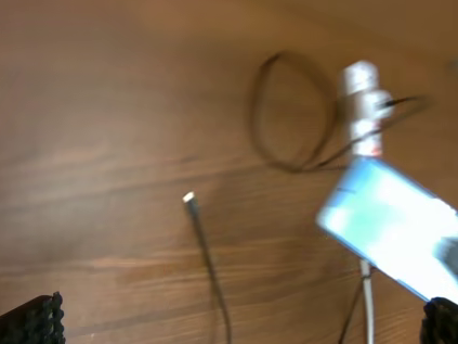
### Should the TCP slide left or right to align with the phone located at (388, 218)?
Right.

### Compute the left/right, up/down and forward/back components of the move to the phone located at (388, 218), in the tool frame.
Right: 12.5 cm / down: 7.2 cm / forward: 17.6 cm.

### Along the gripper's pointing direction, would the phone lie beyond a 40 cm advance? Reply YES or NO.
NO.

